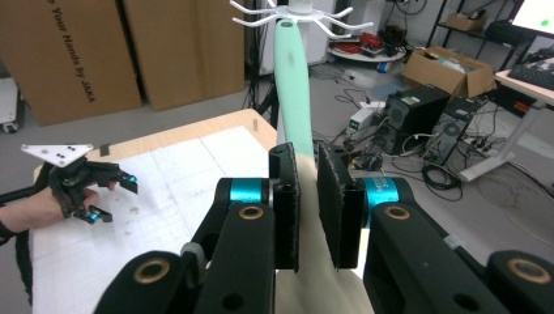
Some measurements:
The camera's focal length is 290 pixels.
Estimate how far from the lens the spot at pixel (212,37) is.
I'd say 1.94 metres.
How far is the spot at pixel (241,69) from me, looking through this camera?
Depth: 2.23 metres.
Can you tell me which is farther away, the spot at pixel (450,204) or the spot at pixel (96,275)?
The spot at pixel (450,204) is more distant.
